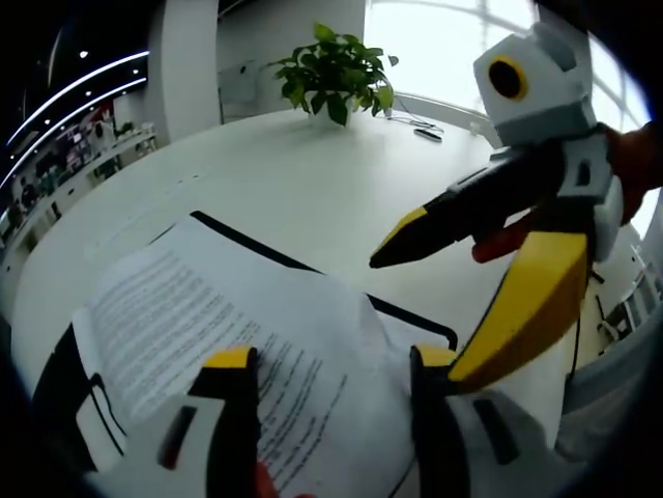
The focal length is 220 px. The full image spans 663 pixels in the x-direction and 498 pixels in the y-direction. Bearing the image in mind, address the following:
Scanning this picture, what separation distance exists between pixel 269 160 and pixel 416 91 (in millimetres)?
2051

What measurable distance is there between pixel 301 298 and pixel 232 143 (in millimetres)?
545

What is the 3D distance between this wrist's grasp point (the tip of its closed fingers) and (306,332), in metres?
0.026

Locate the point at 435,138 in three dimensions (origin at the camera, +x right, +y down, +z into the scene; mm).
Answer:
(346, -376, 620)

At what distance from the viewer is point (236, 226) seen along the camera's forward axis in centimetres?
22.3

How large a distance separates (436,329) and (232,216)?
240 millimetres

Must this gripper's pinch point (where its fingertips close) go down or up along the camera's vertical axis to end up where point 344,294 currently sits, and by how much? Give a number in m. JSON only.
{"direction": "up", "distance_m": 0.027}

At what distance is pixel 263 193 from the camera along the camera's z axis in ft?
0.920

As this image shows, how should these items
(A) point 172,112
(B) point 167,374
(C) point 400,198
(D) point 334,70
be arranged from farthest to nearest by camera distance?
1. (A) point 172,112
2. (D) point 334,70
3. (C) point 400,198
4. (B) point 167,374

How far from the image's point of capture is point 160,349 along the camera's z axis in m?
0.105

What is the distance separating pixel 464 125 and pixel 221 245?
7.263 ft

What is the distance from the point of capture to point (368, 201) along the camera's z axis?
0.271 m

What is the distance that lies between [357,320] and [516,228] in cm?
12.8

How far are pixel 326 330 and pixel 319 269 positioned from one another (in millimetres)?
64

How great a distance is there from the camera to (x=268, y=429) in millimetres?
82

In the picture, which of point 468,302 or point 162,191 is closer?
point 468,302

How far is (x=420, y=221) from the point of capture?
12.5cm

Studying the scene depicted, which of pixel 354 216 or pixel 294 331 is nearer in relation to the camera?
pixel 294 331

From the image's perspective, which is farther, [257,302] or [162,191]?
[162,191]

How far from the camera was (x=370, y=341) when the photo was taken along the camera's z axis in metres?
0.122

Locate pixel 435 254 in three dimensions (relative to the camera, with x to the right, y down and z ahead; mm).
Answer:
(102, 6, 203)

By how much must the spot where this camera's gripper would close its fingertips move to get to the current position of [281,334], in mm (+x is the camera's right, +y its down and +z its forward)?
(-37, -4, 12)

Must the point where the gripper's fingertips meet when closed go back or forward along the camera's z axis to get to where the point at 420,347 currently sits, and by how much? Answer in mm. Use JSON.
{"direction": "back", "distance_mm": 18}

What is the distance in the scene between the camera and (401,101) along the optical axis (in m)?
1.702

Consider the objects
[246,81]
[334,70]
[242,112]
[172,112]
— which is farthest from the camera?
[242,112]

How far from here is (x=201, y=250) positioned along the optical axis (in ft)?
0.606

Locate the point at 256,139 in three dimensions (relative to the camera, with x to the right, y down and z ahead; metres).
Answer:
(-0.214, -0.301, 0.522)
